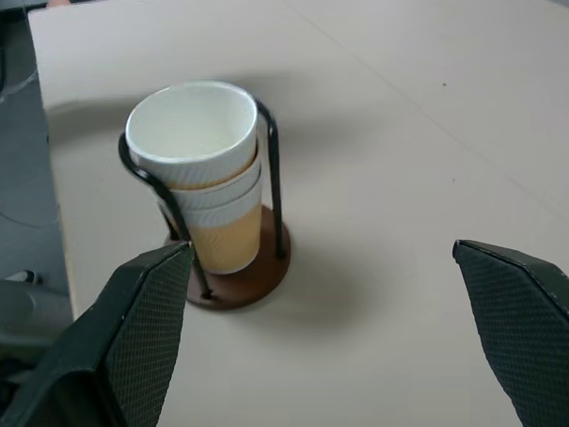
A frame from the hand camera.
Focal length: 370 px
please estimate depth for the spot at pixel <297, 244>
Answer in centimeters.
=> 30.8 centimetres
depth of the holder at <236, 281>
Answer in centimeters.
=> 27.9 centimetres
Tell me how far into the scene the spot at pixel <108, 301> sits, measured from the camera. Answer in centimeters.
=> 6.7 centimetres
